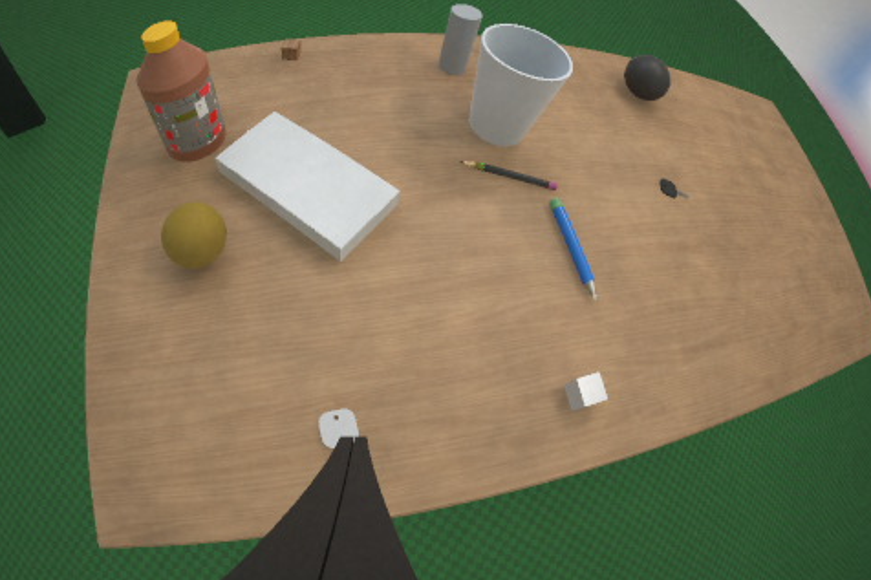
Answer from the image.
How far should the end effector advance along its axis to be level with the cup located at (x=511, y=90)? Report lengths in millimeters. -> 221 millimeters
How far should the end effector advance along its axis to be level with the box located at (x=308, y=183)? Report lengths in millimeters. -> 231 millimeters
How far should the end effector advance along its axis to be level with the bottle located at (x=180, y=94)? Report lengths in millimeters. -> 187 millimeters
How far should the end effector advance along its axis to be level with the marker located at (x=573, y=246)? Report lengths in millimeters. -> 241 millimeters
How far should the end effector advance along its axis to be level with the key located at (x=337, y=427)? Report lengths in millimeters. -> 161 millimeters
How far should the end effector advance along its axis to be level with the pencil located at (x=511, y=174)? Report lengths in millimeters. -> 276 millimeters
